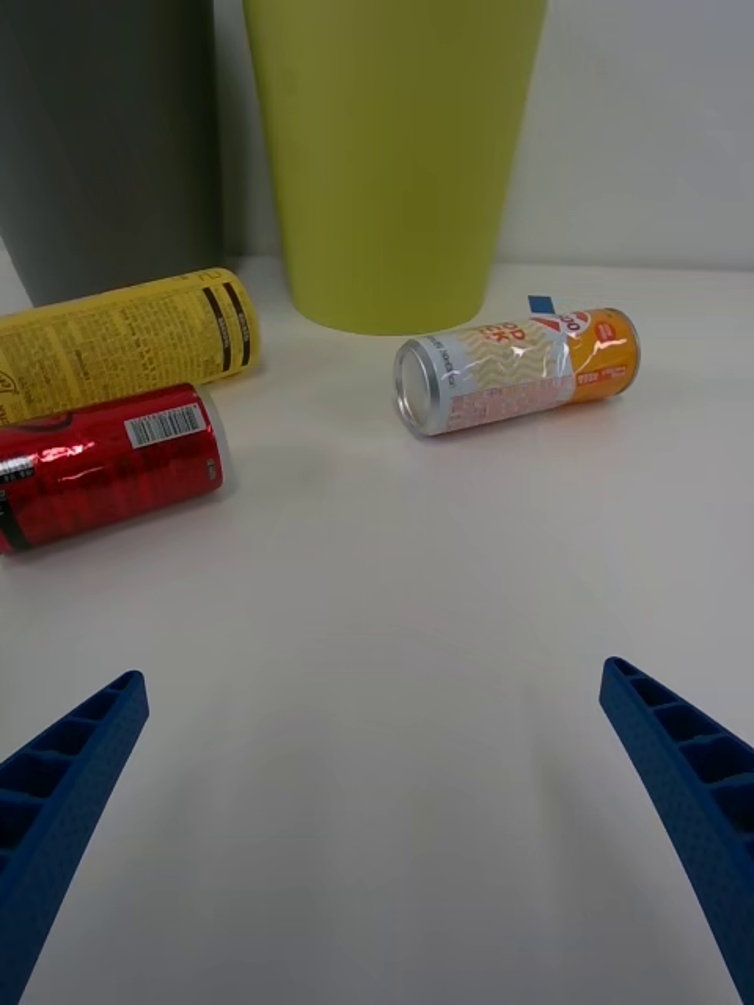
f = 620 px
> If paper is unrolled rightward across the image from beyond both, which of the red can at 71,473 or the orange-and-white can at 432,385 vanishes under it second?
the orange-and-white can
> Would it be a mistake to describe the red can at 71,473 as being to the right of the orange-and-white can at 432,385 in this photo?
yes
